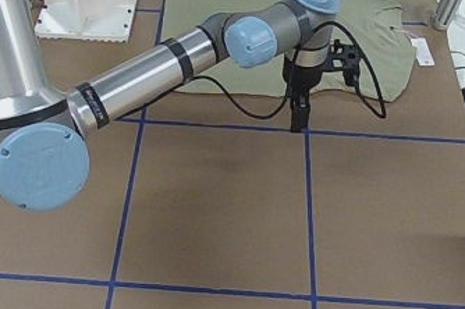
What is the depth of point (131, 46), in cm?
139.9
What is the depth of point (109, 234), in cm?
108.3
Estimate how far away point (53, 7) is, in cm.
145.9
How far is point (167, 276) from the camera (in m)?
1.03
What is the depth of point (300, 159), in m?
1.19
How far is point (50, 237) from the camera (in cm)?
107.4
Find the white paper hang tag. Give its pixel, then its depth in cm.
(423, 53), 138.7 cm
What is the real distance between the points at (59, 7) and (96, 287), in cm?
82.6
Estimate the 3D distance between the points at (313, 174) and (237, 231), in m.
0.23
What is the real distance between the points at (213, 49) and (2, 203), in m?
0.60
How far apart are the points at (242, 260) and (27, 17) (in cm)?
64.6
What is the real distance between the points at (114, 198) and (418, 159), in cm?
69.9
